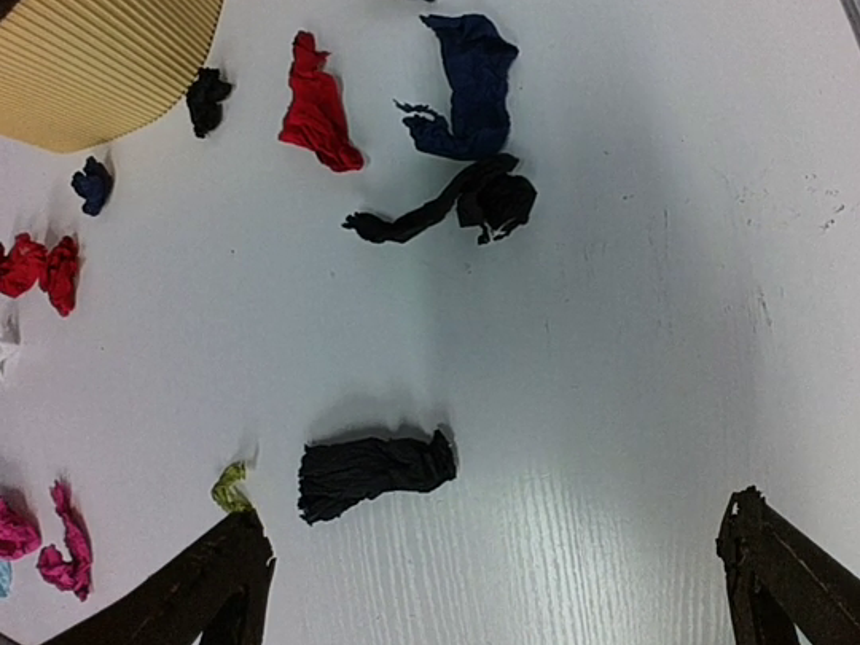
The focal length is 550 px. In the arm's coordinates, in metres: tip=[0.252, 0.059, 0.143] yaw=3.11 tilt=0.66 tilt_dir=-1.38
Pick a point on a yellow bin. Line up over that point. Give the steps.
Yellow bin: pixel (112, 31)
Where the gripper would land: (550, 442)
Error right in the image ~ -0.223 m
Error up in the image ~ 0.208 m
Image right, in the arm's axes = (cos(yaw), sin(yaw)) = (cos(3.11), sin(3.11)) = (-1.000, 0.032)
Image up, in the arm's axes = (-sin(yaw), cos(yaw)) = (-0.032, -1.000)
Move = error right * image right + error up * image up = -0.223 * (-1.000, 0.032) + 0.208 * (-0.032, -1.000) = (0.216, -0.215) m
Goal = tip + move = (0.252, 0.059) + (0.216, -0.215) = (0.468, -0.156) m
Length of the move = sqrt(0.216**2 + (-0.215)**2) = 0.305 m
Already lined up (within 0.02 m)? 0.305 >= 0.02, so no
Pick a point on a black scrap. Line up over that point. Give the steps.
Black scrap: pixel (375, 472)
Where the gripper would land: (550, 442)
Error right in the image ~ -0.080 m
Error up in the image ~ -0.015 m
Image right, in the arm's axes = (cos(yaw), sin(yaw)) = (cos(3.11), sin(3.11)) = (-1.000, 0.032)
Image up, in the arm's axes = (-sin(yaw), cos(yaw)) = (-0.032, -1.000)
Move = error right * image right + error up * image up = -0.080 * (-1.000, 0.032) + (-0.015) * (-0.032, -1.000) = (0.080, 0.012) m
Goal = tip + move = (0.252, 0.059) + (0.080, 0.012) = (0.332, 0.071) m
Length of the move = sqrt(0.080**2 + 0.012**2) = 0.081 m
Already lined up (within 0.02 m)? 0.081 >= 0.02, so no
